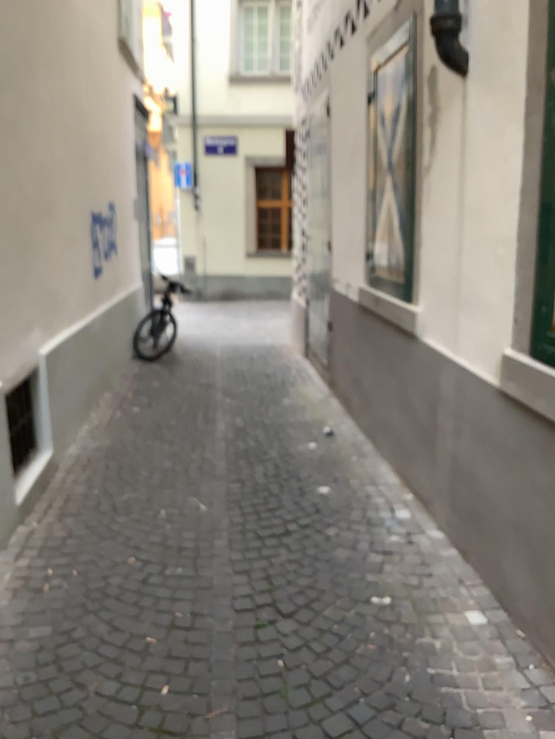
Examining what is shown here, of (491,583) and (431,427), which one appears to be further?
(431,427)

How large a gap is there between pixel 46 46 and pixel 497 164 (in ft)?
10.0

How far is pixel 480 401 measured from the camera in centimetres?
263

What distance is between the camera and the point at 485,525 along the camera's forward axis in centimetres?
257

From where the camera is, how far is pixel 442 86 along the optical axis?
114 inches

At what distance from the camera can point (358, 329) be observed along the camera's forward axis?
465 cm

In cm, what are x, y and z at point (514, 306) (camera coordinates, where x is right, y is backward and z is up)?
(85, -226, 22)

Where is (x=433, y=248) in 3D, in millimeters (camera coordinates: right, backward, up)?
(776, -3152, 597)

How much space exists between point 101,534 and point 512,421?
77.5 inches

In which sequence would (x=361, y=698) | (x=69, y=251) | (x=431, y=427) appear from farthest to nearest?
(x=69, y=251) > (x=431, y=427) > (x=361, y=698)

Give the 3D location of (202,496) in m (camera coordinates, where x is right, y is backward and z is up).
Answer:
(-0.43, -3.57, -0.73)

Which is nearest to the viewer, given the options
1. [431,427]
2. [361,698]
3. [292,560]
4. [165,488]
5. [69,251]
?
[361,698]

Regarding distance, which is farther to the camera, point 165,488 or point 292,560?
point 165,488

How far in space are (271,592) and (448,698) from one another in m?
0.85

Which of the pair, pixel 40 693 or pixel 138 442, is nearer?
pixel 40 693

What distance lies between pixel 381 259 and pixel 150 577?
2449 mm

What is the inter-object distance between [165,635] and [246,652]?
0.32m

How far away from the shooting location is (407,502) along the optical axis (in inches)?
134

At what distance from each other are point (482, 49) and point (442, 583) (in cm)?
216

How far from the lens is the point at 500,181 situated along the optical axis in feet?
7.72

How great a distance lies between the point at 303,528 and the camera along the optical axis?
3.18 m

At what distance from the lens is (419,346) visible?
343cm

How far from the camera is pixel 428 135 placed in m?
3.12
